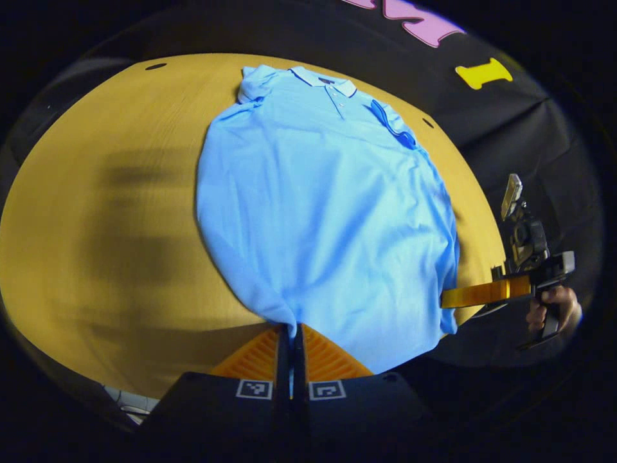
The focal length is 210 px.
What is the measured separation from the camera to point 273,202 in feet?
0.583

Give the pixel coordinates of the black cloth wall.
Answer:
(526, 141)

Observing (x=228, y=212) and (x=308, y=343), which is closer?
(x=308, y=343)

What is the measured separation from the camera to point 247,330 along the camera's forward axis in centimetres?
13.0

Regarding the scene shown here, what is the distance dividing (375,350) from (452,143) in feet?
2.769

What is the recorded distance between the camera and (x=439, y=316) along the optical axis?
0.675 ft

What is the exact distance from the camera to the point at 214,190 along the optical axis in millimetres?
158

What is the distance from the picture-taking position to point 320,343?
0.109m

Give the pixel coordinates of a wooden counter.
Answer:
(95, 212)

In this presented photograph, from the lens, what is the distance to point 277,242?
0.166m

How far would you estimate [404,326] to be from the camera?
0.602ft

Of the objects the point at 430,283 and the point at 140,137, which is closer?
the point at 140,137

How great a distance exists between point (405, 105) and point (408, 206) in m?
0.581

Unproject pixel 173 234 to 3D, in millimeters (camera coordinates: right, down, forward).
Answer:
(-104, 2, 134)

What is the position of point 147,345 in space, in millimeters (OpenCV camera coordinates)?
(-116, 95, 92)

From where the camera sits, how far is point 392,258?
204 mm

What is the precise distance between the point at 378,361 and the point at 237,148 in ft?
0.930

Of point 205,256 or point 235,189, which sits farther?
point 235,189

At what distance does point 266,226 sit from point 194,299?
8.8 cm
